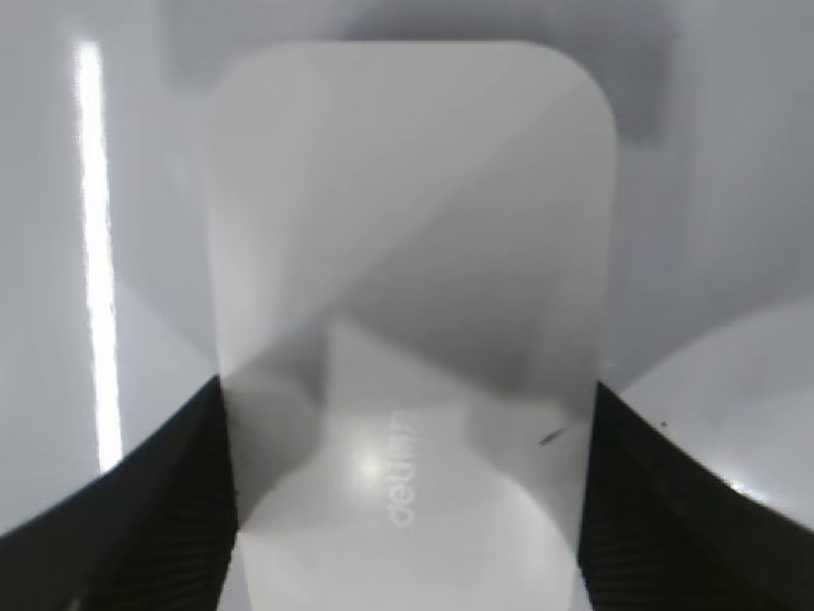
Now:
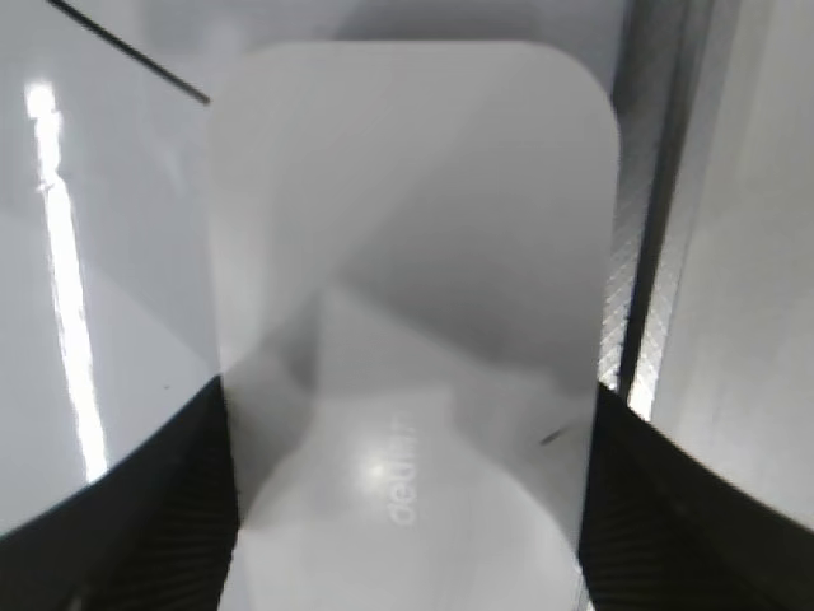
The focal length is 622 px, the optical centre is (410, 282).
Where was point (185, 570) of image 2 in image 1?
on the gripper
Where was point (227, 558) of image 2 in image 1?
on the gripper
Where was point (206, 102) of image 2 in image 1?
out of view
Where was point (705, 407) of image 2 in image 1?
out of view
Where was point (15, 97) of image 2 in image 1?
out of view
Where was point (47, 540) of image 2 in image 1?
on the gripper
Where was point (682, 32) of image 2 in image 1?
out of view
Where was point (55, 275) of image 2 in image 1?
out of view
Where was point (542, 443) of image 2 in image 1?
moved
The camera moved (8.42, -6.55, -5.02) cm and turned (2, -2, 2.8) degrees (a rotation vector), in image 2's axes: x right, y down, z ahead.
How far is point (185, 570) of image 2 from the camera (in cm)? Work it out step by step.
Same point in image 1: it moves with the camera, so can't triangulate
Depth by eye ≈ 8.4 cm
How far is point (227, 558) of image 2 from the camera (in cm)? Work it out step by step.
Same point in image 1: it moves with the camera, so can't triangulate
Depth by eye ≈ 10.2 cm
